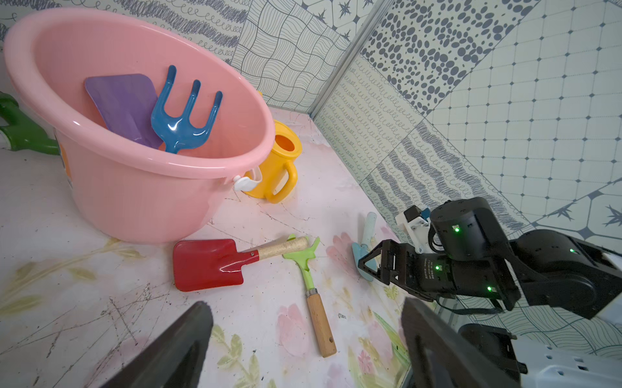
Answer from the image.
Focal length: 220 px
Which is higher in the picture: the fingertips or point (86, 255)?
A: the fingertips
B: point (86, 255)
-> B
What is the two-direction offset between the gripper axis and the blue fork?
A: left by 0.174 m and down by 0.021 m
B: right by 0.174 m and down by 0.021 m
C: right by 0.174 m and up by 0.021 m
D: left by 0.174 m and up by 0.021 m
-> D
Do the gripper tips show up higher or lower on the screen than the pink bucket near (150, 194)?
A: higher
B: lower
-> B
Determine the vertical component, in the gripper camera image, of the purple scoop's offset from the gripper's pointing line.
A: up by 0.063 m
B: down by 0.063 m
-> A
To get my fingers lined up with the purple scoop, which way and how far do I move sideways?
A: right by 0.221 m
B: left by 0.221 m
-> B
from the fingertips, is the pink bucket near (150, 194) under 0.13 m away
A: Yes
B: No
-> B
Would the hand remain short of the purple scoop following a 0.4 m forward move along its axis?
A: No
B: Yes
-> A
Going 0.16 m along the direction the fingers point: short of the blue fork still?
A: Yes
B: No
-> A
